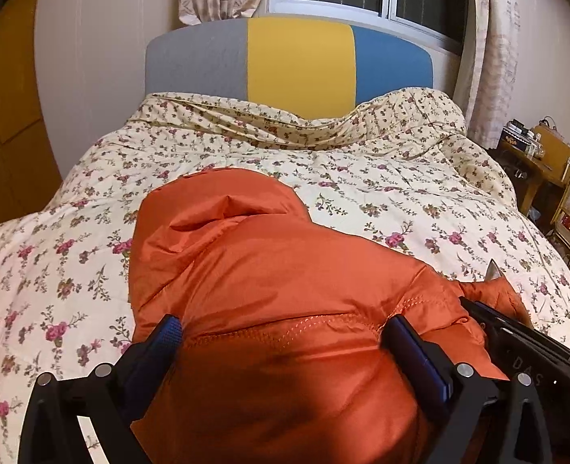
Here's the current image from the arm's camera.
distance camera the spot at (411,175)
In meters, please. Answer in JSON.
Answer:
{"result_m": 0.518}
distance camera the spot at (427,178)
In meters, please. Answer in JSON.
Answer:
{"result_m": 0.512}
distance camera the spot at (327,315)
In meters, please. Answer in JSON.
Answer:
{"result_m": 0.097}
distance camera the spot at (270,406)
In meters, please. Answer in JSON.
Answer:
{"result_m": 0.070}
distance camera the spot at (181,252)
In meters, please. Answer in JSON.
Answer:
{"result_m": 0.115}
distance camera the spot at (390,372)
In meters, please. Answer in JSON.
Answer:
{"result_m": 0.078}
